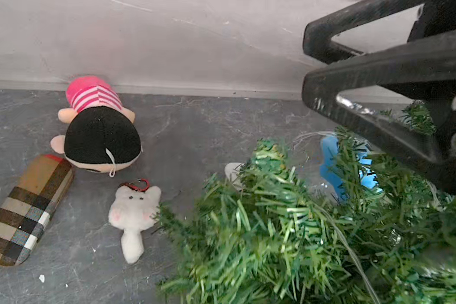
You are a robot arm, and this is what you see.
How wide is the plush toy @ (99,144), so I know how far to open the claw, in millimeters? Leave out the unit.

146

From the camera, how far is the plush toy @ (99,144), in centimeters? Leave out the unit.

43.1

